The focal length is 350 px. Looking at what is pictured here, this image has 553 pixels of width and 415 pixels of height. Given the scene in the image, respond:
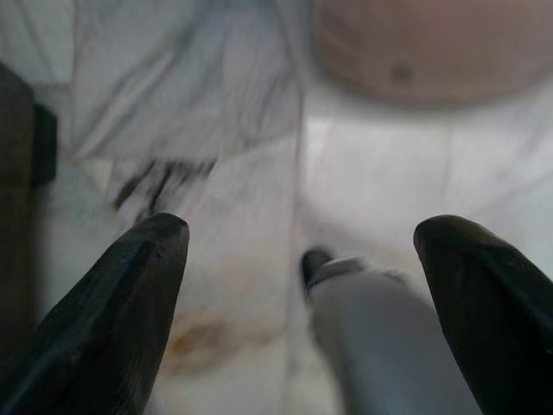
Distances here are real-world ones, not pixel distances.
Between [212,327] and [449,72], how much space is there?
1.850 ft

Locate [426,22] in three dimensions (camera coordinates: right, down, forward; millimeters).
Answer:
(166, -207, 393)

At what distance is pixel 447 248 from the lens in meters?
0.084

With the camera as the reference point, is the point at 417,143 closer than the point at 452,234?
No

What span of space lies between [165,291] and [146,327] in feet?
0.041

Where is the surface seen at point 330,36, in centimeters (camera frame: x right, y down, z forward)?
(7.0, -23.1, 47.7)

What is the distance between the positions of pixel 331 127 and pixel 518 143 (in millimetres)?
328

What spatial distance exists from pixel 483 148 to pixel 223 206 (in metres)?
0.474

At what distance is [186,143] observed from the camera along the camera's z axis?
0.642 metres

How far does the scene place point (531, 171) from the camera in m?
0.609

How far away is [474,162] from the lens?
2.015 ft

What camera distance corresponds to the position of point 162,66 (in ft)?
2.117

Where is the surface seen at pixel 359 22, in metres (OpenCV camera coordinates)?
(0.098, -0.223, 0.425)

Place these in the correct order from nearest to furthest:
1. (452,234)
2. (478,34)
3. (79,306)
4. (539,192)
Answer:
(79,306) < (452,234) < (478,34) < (539,192)

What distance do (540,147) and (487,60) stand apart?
26.8cm

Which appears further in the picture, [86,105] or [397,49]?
[86,105]

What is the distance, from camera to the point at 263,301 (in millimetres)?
633

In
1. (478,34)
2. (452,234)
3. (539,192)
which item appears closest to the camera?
(452,234)

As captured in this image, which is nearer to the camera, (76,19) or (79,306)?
(79,306)

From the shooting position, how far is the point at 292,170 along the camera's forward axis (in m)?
0.630

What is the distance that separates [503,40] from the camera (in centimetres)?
40.4

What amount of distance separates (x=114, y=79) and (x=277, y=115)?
0.316 m

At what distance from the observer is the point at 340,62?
515 mm
